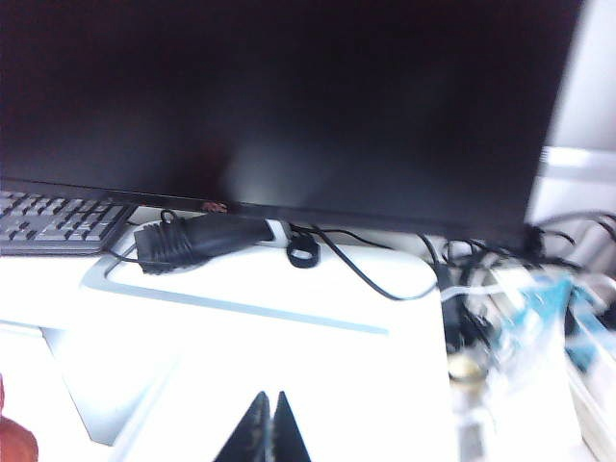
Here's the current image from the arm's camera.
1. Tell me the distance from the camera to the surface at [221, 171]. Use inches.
15.4 in
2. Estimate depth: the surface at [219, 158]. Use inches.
15.1 in
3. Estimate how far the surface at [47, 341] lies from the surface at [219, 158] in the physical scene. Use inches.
8.6 in
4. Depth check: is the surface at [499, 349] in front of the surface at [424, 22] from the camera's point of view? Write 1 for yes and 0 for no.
0
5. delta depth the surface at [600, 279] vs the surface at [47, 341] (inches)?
4.2 in
